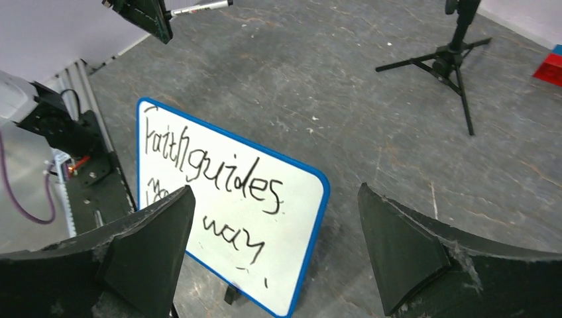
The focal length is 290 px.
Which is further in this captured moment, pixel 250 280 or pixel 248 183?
pixel 250 280

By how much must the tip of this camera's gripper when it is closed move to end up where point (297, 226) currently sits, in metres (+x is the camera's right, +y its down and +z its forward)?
(0.021, 0.054, 0.155)

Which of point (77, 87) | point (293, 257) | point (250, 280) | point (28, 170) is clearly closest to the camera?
point (293, 257)

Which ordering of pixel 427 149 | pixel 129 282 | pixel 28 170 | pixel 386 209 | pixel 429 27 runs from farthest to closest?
pixel 28 170 > pixel 429 27 > pixel 427 149 > pixel 386 209 > pixel 129 282

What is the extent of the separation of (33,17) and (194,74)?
40.4 cm

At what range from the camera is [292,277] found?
32.8 cm

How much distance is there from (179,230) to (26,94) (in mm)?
510

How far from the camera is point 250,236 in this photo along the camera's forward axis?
1.137 ft

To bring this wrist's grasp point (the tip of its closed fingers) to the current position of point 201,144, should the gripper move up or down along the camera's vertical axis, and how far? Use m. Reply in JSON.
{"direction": "up", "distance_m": 0.036}

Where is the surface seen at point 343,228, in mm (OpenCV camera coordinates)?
(91, 98, 409)

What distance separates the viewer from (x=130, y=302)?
8.4cm

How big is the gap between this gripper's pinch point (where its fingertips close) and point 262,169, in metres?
0.165

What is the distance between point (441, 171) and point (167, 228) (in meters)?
0.405

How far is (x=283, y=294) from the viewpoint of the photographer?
34.2 centimetres

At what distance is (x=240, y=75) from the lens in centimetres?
58.9

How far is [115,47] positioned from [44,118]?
40.1 cm

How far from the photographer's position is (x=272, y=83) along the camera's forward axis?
21.94 inches

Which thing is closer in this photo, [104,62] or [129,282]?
[129,282]

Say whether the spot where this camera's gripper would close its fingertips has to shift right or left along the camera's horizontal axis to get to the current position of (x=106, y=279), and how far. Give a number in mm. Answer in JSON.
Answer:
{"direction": "left", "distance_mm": 42}

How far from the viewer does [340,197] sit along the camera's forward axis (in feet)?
1.406

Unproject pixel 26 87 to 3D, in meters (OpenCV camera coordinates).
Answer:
(-0.415, -0.118, 0.466)

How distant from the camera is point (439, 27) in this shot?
513 millimetres

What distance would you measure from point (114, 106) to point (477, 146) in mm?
709

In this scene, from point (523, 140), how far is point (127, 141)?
2.246ft

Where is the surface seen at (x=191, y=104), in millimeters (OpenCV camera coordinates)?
(-180, -115, 589)

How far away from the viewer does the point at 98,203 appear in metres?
0.537

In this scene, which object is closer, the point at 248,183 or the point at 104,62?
the point at 248,183
